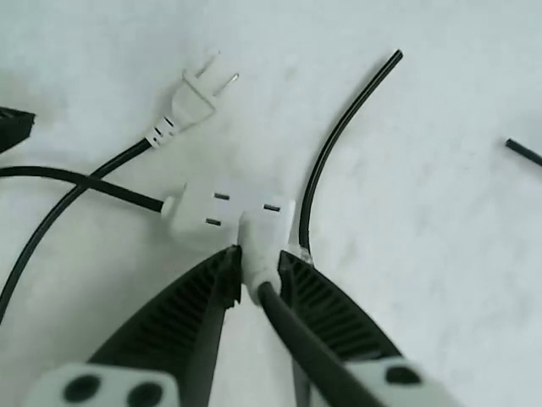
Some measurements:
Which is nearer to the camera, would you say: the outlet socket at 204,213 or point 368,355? point 368,355
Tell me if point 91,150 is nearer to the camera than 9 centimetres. no
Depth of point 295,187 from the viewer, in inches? 6.9 inches
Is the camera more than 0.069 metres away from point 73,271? yes
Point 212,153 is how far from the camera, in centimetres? 18.1 centimetres
